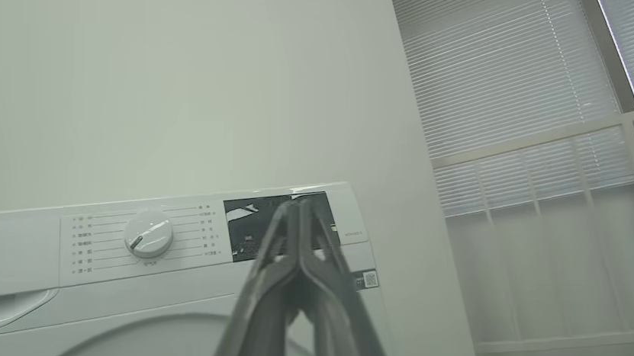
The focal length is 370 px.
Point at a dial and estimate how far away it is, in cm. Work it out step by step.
Pixel: (149, 226)
Edge pixels: (131, 252), (166, 216)
Size in pixels = √((166 − 131)² + (252 − 216)²) = 50 px
True size ≈ 5.6 cm
Depth = focal length × true size / size in pixels = 370 × 5.6 / 50 = 41.4 cm
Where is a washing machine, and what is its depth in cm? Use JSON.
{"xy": [75, 296], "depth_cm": 40.7}
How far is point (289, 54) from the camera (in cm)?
122.0
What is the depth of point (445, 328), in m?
1.213
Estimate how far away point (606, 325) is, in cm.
151.4
